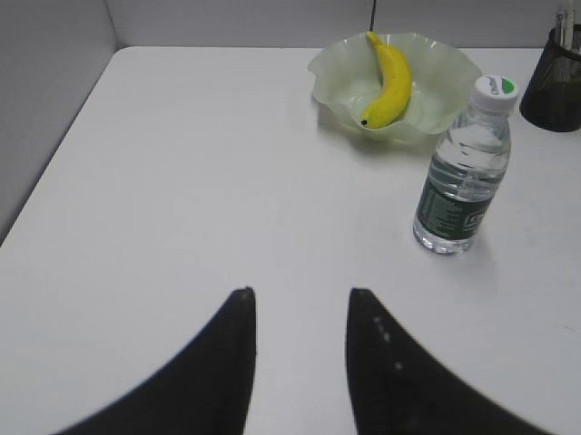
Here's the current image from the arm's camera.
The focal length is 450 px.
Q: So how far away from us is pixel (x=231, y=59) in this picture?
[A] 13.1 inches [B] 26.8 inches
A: B
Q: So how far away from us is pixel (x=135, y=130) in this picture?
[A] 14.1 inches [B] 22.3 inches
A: B
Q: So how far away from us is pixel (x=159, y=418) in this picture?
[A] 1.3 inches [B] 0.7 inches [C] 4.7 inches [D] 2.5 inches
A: D
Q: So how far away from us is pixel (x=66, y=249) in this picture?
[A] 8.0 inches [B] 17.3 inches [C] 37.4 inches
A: B
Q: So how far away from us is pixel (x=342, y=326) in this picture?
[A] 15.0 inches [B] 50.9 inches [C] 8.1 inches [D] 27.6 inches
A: A
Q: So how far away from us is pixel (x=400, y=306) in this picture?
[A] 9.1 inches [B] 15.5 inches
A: B
